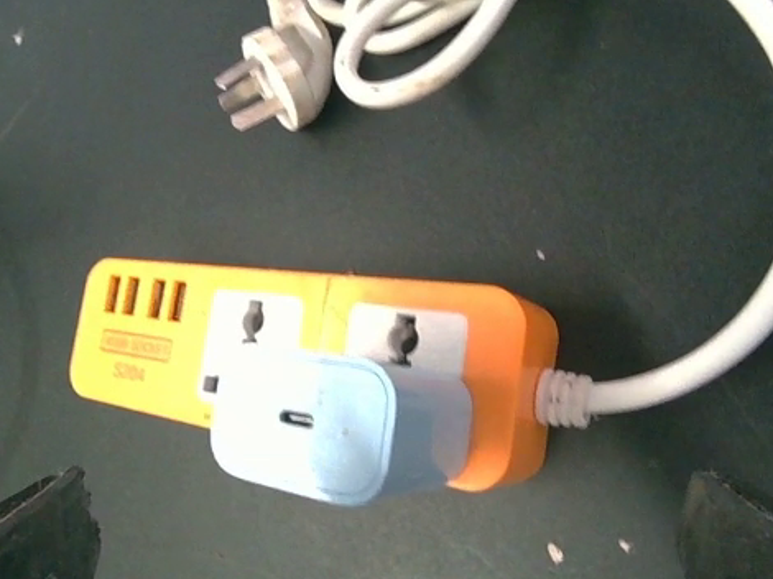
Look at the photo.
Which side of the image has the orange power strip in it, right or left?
Left

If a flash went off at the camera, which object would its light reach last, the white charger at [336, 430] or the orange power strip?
The orange power strip

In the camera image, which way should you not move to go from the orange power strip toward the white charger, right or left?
Left

